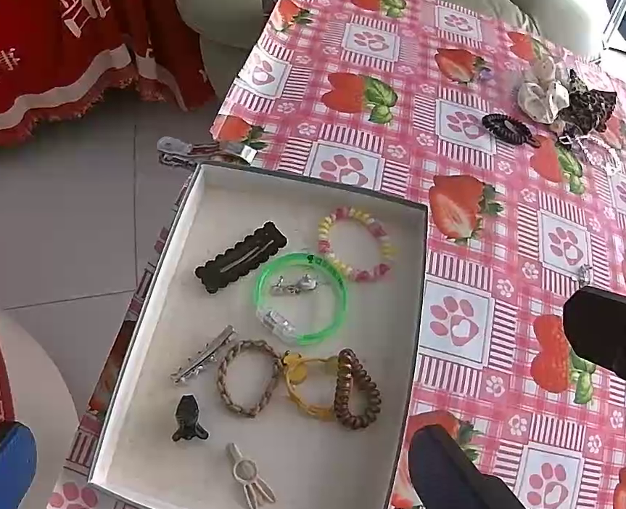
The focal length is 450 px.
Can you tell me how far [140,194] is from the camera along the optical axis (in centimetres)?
103.5

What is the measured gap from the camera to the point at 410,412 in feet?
1.127

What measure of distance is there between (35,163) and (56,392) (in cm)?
72.5

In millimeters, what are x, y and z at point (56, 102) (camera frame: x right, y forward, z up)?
(-635, 971, 413)

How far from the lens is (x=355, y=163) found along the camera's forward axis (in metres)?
0.454

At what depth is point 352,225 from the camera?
40.9 centimetres

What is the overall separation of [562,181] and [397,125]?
0.215m

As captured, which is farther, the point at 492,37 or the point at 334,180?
the point at 492,37

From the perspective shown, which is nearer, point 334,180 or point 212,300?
point 212,300

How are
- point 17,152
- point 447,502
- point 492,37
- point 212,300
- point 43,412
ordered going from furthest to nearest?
point 17,152 → point 492,37 → point 43,412 → point 212,300 → point 447,502

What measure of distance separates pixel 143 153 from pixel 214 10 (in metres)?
0.489

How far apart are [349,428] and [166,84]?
3.244ft

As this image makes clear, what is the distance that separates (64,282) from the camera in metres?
0.918

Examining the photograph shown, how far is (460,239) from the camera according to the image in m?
0.424

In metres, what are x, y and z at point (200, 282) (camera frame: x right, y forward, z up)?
(-0.095, 0.370, -0.023)

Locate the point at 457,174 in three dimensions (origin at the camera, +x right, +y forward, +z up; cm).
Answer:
(15.7, 46.2, 8.6)

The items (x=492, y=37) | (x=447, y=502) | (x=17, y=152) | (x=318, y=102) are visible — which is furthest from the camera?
(x=17, y=152)

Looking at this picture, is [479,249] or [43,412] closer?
[479,249]

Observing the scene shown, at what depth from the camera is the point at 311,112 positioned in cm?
48.4

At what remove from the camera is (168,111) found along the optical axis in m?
1.161

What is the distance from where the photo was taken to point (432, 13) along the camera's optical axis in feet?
2.040

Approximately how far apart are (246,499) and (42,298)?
2.749ft

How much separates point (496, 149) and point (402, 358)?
0.286 metres
